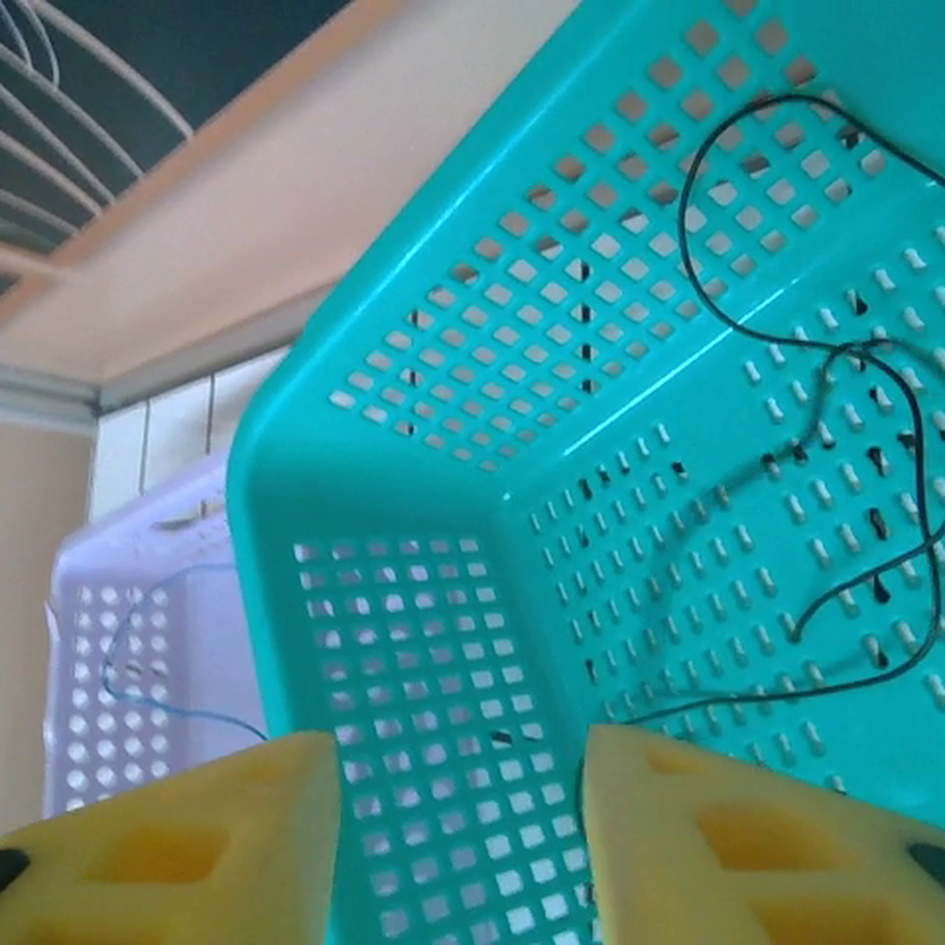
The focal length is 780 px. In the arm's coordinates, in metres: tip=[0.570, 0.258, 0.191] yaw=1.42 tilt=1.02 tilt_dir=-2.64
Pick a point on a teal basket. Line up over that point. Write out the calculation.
Teal basket: at (445, 593)
Going straight down, the gripper lands at: (903, 720)
Offset right in the image ≈ -0.134 m
Offset up in the image ≈ 0.045 m
Image right, in the arm's axes = (cos(yaw), sin(yaw)) = (cos(1.42), sin(1.42)) = (0.150, 0.989)
Image up, in the arm's axes = (-sin(yaw), cos(yaw)) = (-0.989, 0.150)
Move = offset right × image right + offset up × image up = -0.134 × (0.150, 0.989) + 0.045 × (-0.989, 0.150) = (-0.065, -0.126) m
New position = tip + move = (0.570, 0.258) + (-0.065, -0.126) = (0.505, 0.132) m
Length of the move = √((-0.065)² + (-0.126)²) = 0.142 m
Lined up before the move (within 0.02 m)? 0.142 ≥ 0.02, so no
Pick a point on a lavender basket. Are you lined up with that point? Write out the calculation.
Lavender basket: at (130, 593)
Going straight down, the gripper lands at: (903, 720)
Offset right in the image ≈ -0.404 m
Offset up in the image ≈ 0.074 m
Image right, in the arm's axes = (cos(yaw), sin(yaw)) = (cos(1.42), sin(1.42)) = (0.150, 0.989)
Image up, in the arm's axes = (-sin(yaw), cos(yaw)) = (-0.989, 0.150)
Move = offset right × image right + offset up × image up = -0.404 × (0.150, 0.989) + 0.074 × (-0.989, 0.150) = (-0.134, -0.388) m
New position = tip + move = (0.570, 0.258) + (-0.134, -0.388) = (0.436, -0.130) m
Length of the move = √((-0.134)² + (-0.388)²) = 0.410 m
Lined up (within 0.02 m)? 0.410 ≥ 0.02, so no
